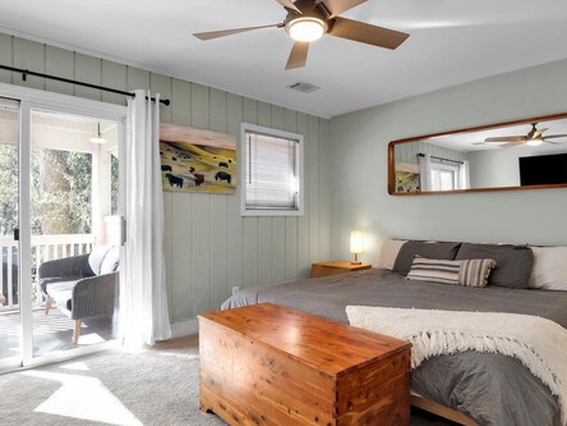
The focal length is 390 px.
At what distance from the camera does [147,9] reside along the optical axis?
2.58 meters

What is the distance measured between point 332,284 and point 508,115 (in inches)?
91.9

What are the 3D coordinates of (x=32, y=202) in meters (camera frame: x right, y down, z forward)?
(-1.97, -0.08, 3.00)

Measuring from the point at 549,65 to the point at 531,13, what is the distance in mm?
1047

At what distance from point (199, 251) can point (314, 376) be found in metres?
2.57

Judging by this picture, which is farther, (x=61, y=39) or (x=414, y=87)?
(x=414, y=87)

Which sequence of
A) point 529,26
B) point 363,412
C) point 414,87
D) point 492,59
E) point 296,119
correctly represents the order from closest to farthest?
point 363,412 → point 529,26 → point 492,59 → point 414,87 → point 296,119

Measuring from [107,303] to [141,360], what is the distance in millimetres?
646

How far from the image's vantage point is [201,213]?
3934 mm

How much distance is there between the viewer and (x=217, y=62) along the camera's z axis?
343cm

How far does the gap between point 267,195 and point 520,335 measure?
10.6 ft

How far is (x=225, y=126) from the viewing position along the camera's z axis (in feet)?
13.7

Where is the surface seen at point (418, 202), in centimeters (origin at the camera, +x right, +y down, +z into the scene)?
(150, -11, 435)

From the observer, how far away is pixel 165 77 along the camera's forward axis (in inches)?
146

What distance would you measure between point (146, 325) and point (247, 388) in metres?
1.77

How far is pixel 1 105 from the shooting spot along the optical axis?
285cm

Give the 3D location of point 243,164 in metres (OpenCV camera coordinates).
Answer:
(-0.46, -0.54, 4.33)

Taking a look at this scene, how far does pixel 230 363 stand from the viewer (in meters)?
2.04

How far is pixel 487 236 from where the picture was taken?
3.84m

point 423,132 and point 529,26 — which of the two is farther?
point 423,132

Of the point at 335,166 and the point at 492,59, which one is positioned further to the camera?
the point at 335,166

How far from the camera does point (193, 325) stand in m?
3.84

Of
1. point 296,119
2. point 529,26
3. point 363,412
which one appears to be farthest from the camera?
point 296,119
